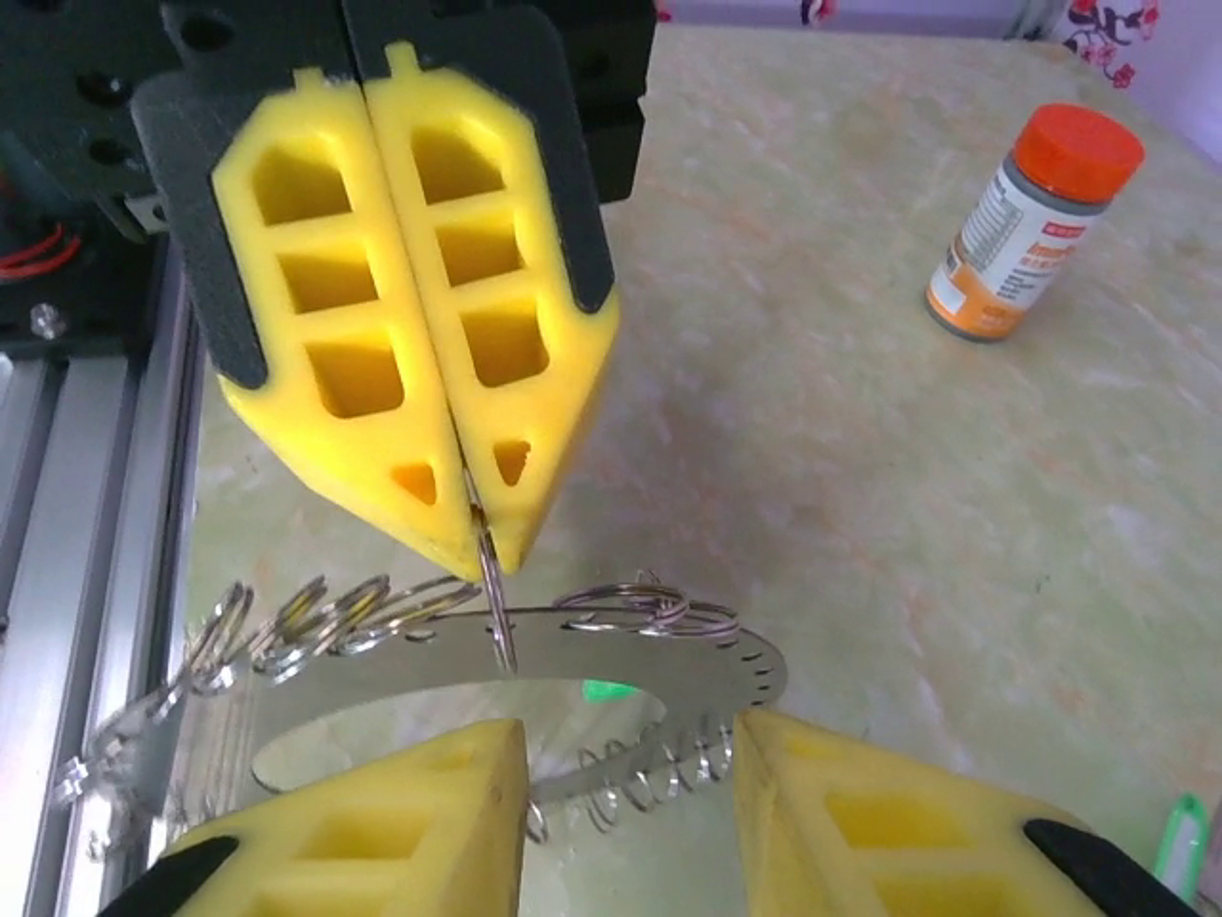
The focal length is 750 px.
width of the orange-capped bottle seen at column 1072, row 161: 50 millimetres
depth of the orange-capped bottle seen at column 1072, row 161: 322 millimetres
